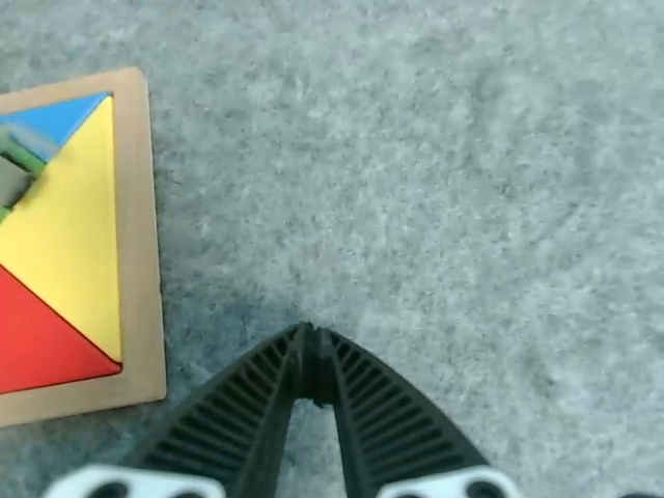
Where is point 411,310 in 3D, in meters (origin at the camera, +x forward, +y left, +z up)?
(0.147, -0.021, -0.019)

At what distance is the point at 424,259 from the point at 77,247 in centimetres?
11.3

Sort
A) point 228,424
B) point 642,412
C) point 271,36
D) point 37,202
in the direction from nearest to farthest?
point 228,424, point 642,412, point 37,202, point 271,36

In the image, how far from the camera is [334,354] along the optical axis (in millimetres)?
115

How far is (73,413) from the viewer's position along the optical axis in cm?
14.2

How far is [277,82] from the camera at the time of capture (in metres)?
0.174

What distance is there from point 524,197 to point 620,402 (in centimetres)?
6.6

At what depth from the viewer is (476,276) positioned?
147 mm

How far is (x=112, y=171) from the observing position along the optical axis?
0.161 metres

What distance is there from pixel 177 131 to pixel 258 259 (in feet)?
0.197

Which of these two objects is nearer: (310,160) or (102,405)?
(102,405)

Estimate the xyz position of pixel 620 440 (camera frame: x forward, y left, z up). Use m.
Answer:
(0.130, -0.077, -0.053)

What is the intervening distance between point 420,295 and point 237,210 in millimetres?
69

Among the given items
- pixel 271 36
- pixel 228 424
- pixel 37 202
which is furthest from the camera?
pixel 271 36

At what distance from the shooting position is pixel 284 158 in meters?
0.165

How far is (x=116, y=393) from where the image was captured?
142 mm

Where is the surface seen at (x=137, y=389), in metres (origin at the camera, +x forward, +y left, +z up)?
(0.143, 0.063, -0.043)

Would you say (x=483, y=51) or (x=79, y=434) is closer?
(x=79, y=434)

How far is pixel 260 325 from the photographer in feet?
0.493

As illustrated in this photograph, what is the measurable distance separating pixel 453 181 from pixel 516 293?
42 millimetres

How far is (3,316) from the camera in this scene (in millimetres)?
150

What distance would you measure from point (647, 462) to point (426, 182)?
0.103 m

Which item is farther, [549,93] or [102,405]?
[549,93]
